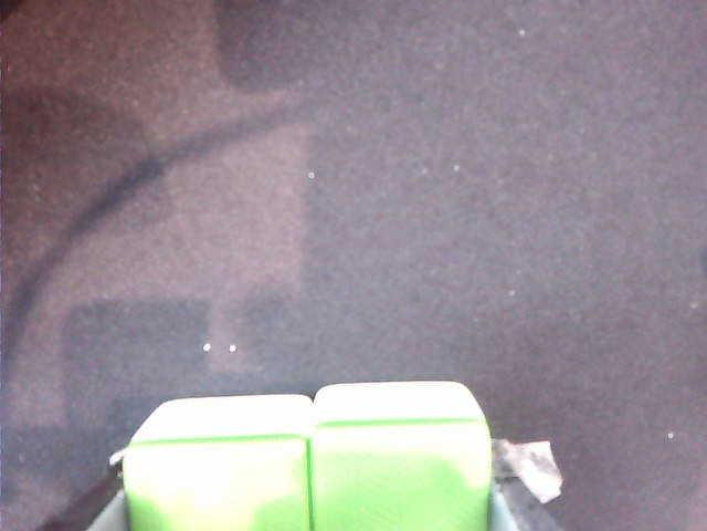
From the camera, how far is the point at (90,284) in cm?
10.3 centimetres
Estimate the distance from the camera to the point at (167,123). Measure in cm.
9.8 centimetres
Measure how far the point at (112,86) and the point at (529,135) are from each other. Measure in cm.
8.2 centimetres
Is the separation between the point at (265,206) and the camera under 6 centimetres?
No
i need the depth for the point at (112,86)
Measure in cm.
9.7 centimetres
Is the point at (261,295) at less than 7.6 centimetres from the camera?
No
